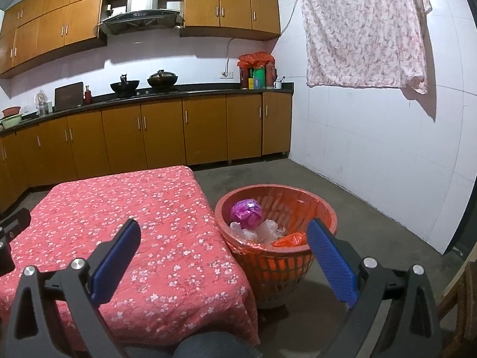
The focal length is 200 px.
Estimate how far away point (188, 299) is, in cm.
22.8
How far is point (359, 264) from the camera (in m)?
0.065
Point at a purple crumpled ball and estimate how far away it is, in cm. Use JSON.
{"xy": [245, 211], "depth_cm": 44.2}
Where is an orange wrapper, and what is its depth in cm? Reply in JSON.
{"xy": [290, 240], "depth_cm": 42.1}
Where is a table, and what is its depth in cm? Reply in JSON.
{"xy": [121, 214], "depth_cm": 42.4}
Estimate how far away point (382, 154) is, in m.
1.076
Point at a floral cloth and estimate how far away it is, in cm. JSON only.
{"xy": [360, 24], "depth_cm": 95.0}
